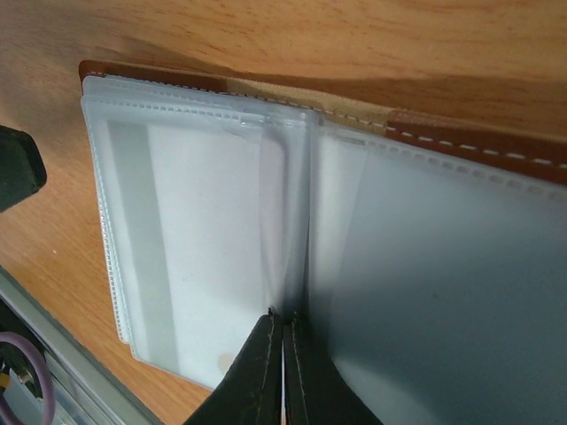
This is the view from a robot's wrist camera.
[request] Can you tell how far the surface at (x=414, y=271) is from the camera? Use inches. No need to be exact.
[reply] About 3 in.
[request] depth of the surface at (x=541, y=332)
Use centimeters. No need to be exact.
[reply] About 6 cm.
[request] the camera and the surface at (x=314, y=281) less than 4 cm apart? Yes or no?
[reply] No.
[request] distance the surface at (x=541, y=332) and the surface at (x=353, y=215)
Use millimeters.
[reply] About 39 mm.
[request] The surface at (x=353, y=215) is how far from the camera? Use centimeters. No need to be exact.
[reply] About 7 cm.
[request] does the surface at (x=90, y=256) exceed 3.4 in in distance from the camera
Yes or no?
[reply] Yes.
